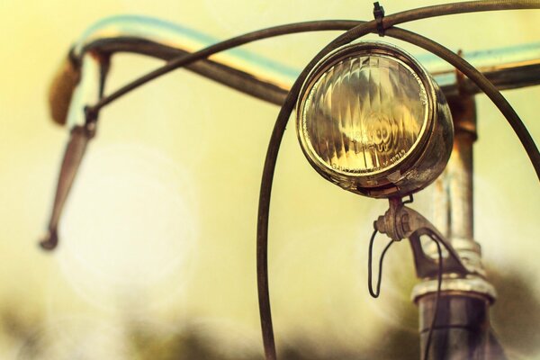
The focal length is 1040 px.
The handlebar grip at pixel <63, 89> lies at roughly 0.749 meters from the camera.
A grasp on the headlight lens at pixel <374, 121> requires a jaw opening of about 0.067 meters.
Looking at the headlight lens at pixel <374, 121> and the brake lever at pixel <72, 163>, what sits nearer the lens is the headlight lens.
